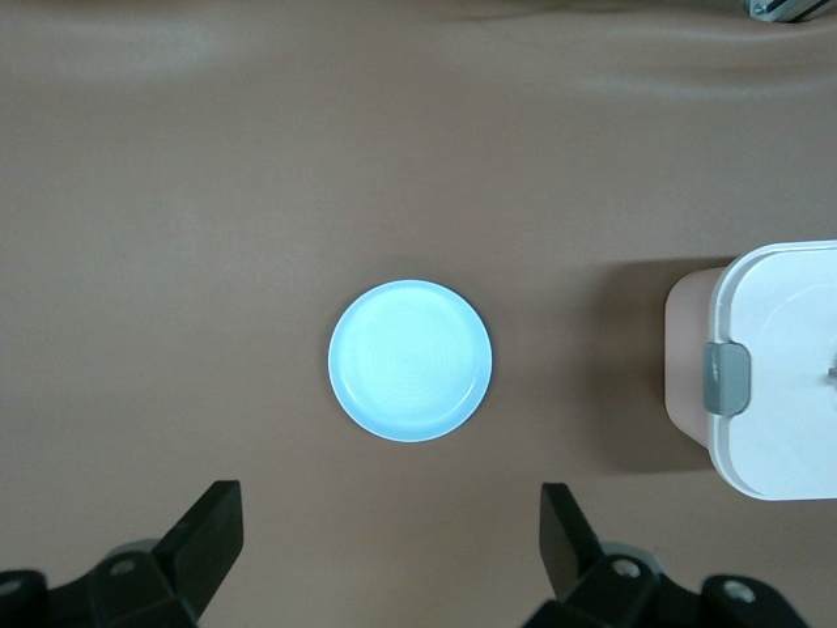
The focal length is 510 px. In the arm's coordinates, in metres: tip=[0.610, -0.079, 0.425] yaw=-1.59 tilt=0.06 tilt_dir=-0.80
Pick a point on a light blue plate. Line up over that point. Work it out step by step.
Light blue plate: at (411, 346)
Where the gripper would land: (398, 357)
Gap right in the picture ≈ 0.016 m
Gap up in the picture ≈ 0.014 m
Picture right, in the arm's axes = (cos(yaw), sin(yaw)) = (cos(-1.59), sin(-1.59)) = (-0.019, -1.000)
Picture up, in the arm's axes = (-sin(yaw), cos(yaw)) = (1.000, -0.019)
Move = gap right × picture right + gap up × picture up = 0.016 × (-0.019, -1.000) + 0.014 × (1.000, -0.019) = (0.014, -0.016) m
Goal = tip + move = (0.610, -0.079) + (0.014, -0.016) = (0.624, -0.095) m
Length of the move = √(0.014² + (-0.016)²) = 0.021 m
Lined up before moving (within 0.02 m)? 0.021 ≥ 0.02, so no
